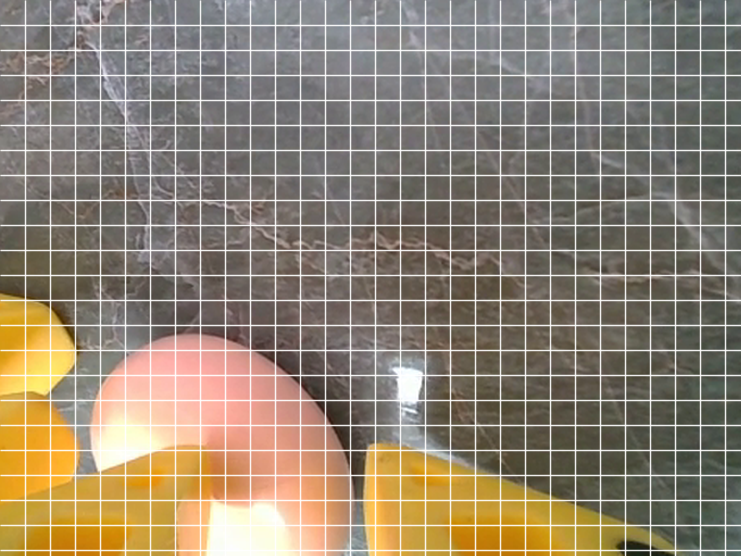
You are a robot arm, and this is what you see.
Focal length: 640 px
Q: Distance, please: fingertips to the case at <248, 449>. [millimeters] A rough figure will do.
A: 7
